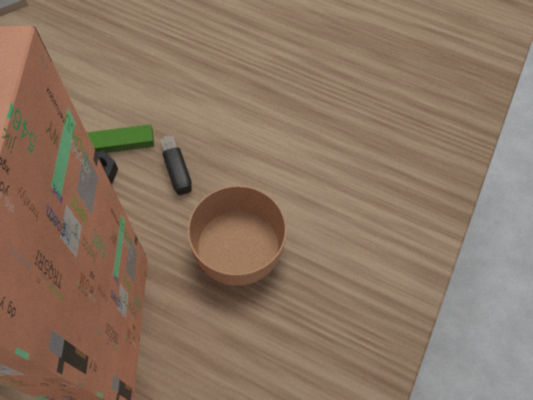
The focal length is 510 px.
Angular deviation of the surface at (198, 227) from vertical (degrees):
9 deg
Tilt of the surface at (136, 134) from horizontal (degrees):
0 deg
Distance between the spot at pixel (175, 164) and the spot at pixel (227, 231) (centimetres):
7.3 centimetres
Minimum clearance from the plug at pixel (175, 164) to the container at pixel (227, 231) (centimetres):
2.9 centimetres
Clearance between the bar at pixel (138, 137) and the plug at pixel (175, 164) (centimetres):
0.7 centimetres
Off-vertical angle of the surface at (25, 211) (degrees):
0 deg
